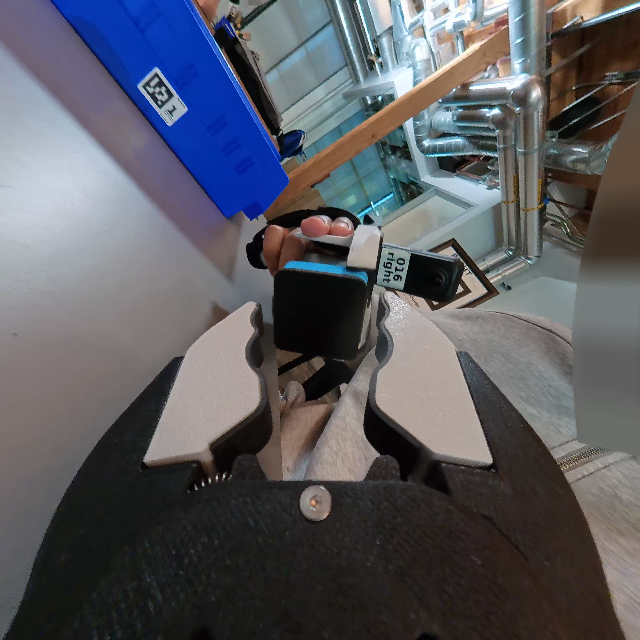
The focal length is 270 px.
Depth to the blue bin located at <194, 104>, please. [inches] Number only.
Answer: 11.5
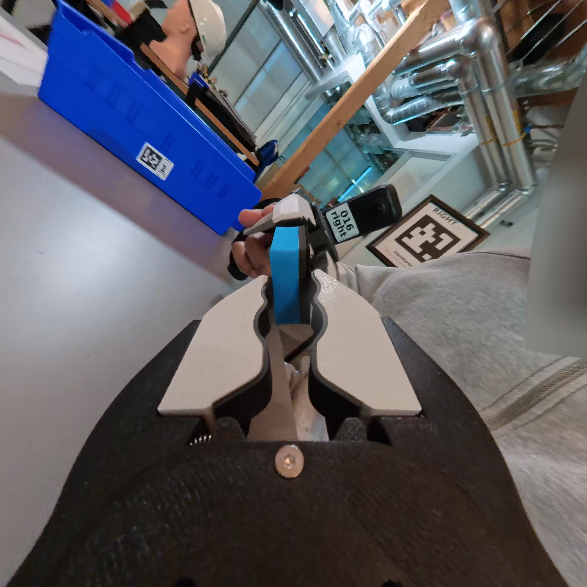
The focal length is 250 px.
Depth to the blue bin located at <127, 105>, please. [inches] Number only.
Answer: 12.0
